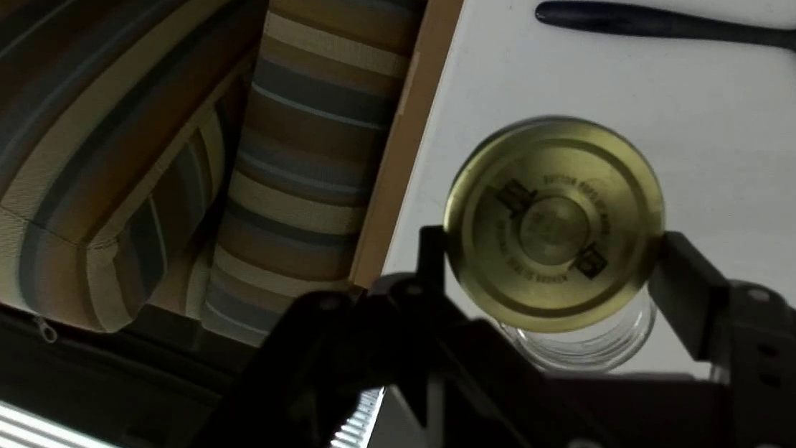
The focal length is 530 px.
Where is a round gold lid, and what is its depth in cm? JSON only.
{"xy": [553, 225], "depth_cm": 15.8}
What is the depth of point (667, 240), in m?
0.156
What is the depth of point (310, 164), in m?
0.423
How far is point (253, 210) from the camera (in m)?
0.444
